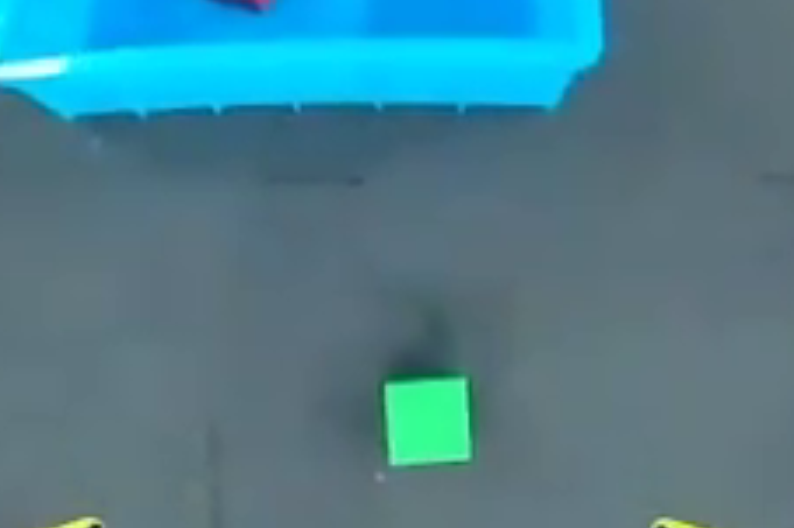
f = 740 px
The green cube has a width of 3 cm.
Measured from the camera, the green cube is 26 cm away.
